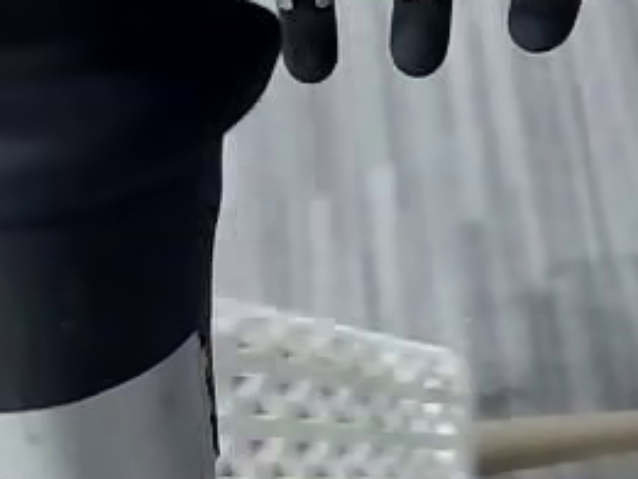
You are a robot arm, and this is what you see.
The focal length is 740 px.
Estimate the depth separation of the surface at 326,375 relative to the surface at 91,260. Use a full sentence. The range offset of the surface at 326,375 beyond the surface at 91,260 is 224 mm.
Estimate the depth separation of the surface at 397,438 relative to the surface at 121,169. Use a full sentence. The range offset of the surface at 397,438 beyond the surface at 121,169 is 238 mm.
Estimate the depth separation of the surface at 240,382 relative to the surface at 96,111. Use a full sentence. The range offset of the surface at 240,382 beyond the surface at 96,111 is 205 mm.
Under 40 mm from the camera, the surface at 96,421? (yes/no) no
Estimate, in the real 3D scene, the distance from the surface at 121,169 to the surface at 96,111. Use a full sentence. distance from the surface at 121,169 to the surface at 96,111 is roughly 5 mm
